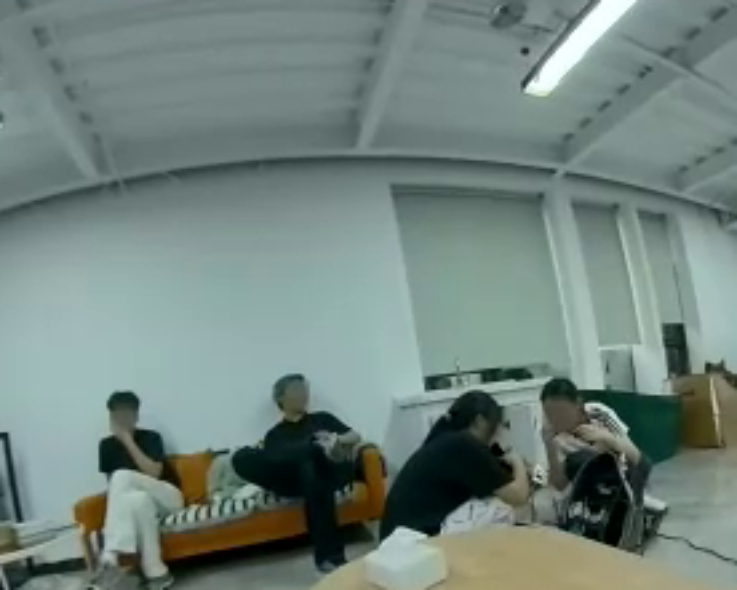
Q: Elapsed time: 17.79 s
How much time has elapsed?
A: 17.79 s
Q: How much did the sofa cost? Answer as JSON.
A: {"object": "sofa", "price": null, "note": "can't tell from the photo"}
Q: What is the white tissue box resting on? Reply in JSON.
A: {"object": "white tissue box", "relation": "on", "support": "wooden table"}
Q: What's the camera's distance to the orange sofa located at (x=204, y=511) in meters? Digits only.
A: 1.75
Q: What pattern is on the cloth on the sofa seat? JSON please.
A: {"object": "cloth on sofa seat", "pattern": "stripes"}
